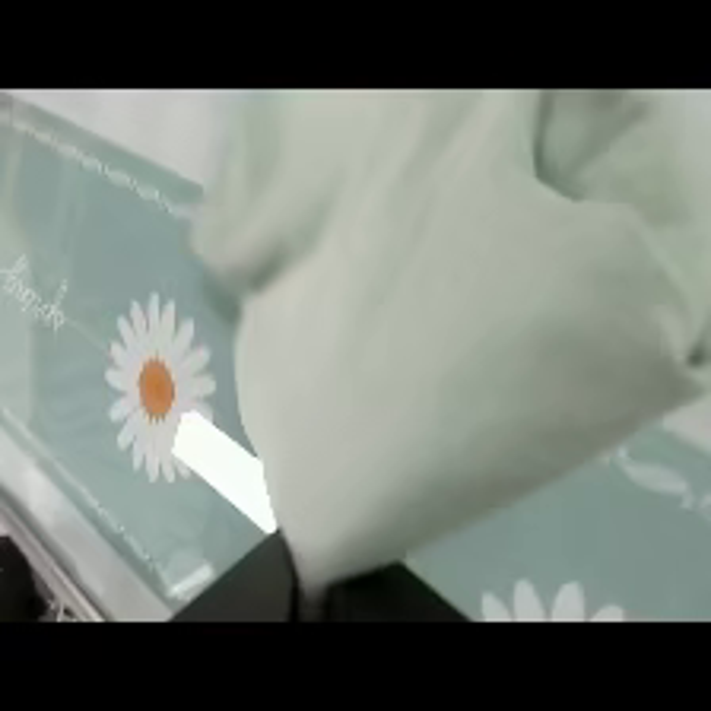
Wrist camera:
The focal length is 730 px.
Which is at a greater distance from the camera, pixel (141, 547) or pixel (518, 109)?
Pixel (141, 547).
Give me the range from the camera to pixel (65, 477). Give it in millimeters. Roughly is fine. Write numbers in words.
Five hundred ninety-six millimetres.
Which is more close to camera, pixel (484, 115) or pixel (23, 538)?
Pixel (484, 115).
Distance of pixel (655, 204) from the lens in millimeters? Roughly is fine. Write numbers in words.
Two hundred sixty-seven millimetres.
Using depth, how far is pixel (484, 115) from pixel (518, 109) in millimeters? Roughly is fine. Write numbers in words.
Fifteen millimetres.
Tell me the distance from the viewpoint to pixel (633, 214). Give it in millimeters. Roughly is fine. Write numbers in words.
Two hundred seventy-one millimetres.
